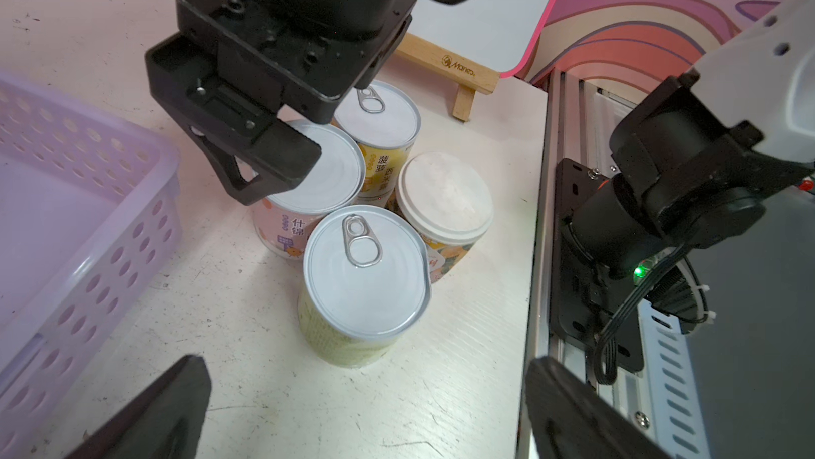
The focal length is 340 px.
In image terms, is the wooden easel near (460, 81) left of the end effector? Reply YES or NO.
NO.
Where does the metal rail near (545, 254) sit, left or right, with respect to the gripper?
Right.
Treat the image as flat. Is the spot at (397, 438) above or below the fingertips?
Below.
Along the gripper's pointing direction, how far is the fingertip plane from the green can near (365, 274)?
~8.2 centimetres.
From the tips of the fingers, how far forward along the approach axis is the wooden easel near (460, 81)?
~30.0 centimetres.
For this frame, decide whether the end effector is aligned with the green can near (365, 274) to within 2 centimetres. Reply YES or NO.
NO.
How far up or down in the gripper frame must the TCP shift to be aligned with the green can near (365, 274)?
Down: 3.7 centimetres.
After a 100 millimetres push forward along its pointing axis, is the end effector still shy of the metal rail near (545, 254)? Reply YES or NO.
YES.
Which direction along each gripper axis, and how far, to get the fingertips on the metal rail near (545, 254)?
Right: 15.9 centimetres, down: 9.7 centimetres, forward: 17.6 centimetres.
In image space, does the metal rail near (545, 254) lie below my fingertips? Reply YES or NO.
NO.
